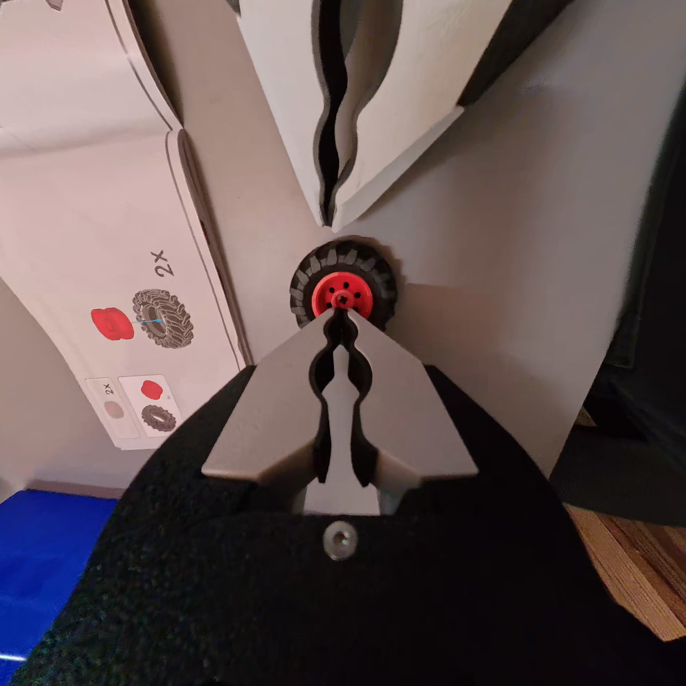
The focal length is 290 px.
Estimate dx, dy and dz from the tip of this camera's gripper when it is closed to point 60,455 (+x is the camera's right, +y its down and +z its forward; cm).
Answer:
(-23.4, 10.7, 8.6)

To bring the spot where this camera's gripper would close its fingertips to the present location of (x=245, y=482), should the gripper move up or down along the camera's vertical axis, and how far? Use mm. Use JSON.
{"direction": "down", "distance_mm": 45}

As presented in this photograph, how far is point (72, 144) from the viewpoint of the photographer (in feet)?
0.461

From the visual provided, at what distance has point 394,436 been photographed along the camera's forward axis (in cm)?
7.3

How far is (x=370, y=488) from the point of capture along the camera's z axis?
9.26 inches

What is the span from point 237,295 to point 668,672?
1.132 ft

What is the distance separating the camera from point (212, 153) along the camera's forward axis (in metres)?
0.143

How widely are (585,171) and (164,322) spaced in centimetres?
23.8

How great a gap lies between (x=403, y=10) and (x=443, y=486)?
101 mm

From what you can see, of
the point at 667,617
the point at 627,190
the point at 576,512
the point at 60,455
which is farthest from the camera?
the point at 576,512

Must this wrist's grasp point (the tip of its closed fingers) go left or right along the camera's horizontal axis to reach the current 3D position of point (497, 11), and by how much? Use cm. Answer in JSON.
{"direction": "right", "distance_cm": 3.0}

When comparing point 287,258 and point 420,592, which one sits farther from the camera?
point 287,258

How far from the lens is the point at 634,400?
0.580 feet

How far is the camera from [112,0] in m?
0.109

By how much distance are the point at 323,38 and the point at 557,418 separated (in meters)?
0.233

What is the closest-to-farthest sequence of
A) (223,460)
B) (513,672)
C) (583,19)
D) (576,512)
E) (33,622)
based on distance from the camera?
(513,672) → (223,460) → (583,19) → (33,622) → (576,512)

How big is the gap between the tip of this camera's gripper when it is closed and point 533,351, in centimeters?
12.1

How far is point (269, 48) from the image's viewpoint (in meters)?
0.072

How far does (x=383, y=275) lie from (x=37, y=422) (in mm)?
288

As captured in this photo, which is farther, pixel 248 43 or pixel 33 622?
pixel 33 622

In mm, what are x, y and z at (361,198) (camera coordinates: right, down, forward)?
(6, -51, 101)

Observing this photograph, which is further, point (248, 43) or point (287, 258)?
point (287, 258)

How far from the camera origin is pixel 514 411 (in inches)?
7.71

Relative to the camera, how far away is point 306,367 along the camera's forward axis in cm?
9.6

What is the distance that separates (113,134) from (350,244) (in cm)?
12.5

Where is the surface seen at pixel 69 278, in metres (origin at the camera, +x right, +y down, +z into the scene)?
(-0.158, -0.037, 0.166)

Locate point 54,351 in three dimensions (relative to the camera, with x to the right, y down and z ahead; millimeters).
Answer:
(-196, 5, 195)
